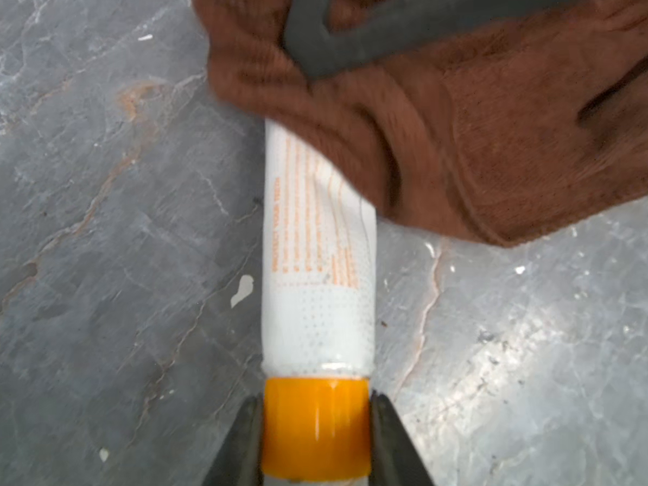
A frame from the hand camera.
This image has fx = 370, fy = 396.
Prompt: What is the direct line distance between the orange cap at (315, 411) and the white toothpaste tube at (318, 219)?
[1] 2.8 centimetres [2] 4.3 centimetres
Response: 2

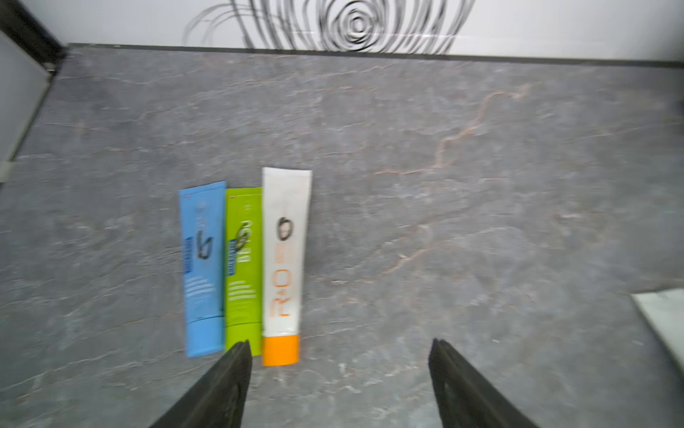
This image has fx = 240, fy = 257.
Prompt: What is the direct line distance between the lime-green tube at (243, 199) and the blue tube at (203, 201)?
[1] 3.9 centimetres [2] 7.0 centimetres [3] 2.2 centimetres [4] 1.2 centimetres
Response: 1

